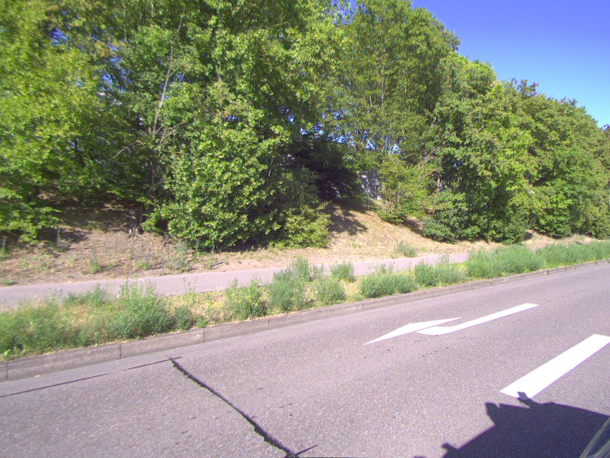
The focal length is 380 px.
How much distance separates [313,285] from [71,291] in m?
4.40

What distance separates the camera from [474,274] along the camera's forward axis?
32.8ft

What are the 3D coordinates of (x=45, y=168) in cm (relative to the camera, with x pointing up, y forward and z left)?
(139, 923, 611)

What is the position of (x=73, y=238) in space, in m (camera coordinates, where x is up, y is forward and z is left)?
(-0.22, 9.54, 5.66)

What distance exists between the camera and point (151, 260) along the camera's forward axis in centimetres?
916

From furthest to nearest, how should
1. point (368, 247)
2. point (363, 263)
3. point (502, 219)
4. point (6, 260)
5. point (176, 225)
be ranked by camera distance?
point (502, 219) → point (368, 247) → point (363, 263) → point (176, 225) → point (6, 260)

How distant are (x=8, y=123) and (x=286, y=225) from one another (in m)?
7.28

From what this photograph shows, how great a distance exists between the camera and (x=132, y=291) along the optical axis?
685cm

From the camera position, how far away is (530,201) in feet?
67.8

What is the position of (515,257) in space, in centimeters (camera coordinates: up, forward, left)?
(-82, 1114, -636)

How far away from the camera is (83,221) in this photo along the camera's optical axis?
406 inches

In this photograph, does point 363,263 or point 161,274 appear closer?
point 161,274

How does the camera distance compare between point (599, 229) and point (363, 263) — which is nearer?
point (363, 263)

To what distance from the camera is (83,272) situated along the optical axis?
8147mm

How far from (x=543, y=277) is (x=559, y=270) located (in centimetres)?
246

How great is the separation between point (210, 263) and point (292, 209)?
12.6 ft

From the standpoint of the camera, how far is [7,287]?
22.7ft

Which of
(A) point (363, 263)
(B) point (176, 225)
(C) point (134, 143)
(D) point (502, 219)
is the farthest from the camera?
(D) point (502, 219)

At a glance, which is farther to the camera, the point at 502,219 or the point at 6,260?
the point at 502,219

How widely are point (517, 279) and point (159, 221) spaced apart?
10.8m

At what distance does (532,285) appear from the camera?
9871 mm

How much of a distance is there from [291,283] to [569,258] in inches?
492

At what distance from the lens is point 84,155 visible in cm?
1021
